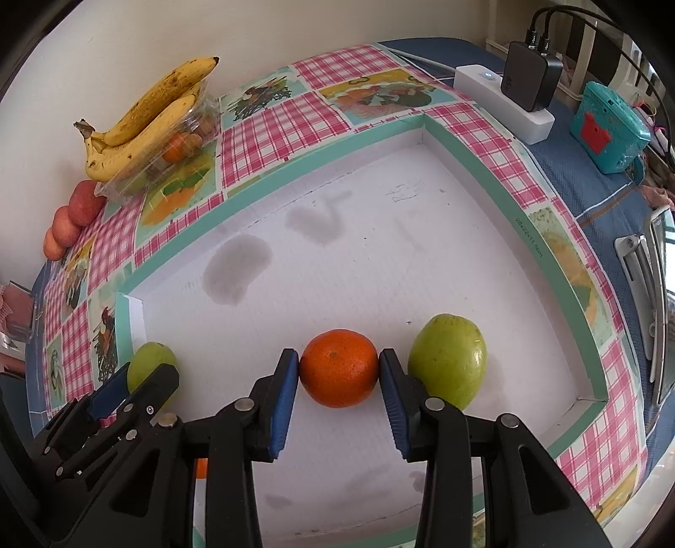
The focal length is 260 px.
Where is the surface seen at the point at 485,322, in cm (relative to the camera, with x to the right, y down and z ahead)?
(8.7, 1.9, 13.3)

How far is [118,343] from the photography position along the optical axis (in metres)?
0.151

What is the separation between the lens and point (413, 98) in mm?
196

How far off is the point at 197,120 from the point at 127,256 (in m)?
0.166

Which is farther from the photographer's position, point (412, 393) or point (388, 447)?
point (388, 447)

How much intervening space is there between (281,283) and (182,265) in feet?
0.310

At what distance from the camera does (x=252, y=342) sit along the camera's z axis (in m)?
0.158

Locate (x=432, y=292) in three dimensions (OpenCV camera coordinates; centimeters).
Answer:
(5.6, 0.2, 14.4)

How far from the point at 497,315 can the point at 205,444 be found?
156 millimetres

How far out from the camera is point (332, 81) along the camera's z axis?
24.3 centimetres

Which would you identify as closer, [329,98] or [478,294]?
[478,294]

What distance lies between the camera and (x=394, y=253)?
0.156 meters

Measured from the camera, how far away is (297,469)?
0.422 ft

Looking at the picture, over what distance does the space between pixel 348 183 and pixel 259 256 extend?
8.3 cm

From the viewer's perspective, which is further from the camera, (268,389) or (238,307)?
(238,307)

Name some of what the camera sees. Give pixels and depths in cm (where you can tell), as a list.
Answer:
- teal plastic box (608, 126)
- white power strip (504, 100): 15.8 cm
- shallow white box (422, 261): 15.1 cm

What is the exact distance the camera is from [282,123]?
219mm

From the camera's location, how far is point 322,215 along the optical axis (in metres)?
0.174
